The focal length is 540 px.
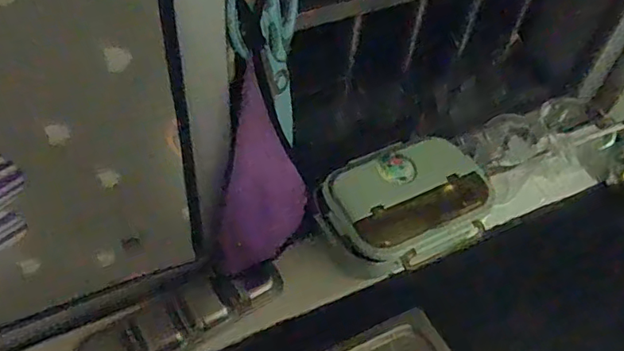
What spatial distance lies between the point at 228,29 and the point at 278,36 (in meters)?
0.058

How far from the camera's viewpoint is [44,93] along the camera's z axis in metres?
0.411

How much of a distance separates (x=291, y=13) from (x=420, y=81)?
1.338 ft

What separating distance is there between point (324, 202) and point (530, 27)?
0.549m

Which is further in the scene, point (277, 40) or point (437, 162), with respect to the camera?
point (437, 162)

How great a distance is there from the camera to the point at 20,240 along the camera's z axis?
501 mm

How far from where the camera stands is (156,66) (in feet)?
1.409

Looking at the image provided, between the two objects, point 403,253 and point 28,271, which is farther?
point 403,253

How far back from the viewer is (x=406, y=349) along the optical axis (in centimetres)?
64.5

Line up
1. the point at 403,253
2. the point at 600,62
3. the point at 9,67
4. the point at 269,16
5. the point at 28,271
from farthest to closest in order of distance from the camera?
the point at 600,62
the point at 403,253
the point at 28,271
the point at 269,16
the point at 9,67

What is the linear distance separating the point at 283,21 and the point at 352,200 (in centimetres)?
27.6

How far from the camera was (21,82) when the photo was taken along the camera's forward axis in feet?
1.304

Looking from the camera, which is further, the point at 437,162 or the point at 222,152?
the point at 437,162

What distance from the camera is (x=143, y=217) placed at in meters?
0.568

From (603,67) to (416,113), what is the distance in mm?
326

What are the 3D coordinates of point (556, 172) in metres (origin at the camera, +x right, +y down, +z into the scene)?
(0.359, -0.003, 0.827)

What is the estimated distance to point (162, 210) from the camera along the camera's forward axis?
22.46 inches

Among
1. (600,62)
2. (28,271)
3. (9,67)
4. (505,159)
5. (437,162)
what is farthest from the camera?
(600,62)

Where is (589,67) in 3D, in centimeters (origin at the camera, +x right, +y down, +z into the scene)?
(46.3, -18.0, 94.6)

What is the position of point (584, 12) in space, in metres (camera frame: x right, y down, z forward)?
(0.437, -0.263, 0.911)

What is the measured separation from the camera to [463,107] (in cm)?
90.9

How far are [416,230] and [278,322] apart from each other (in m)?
0.209

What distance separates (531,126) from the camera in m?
0.807
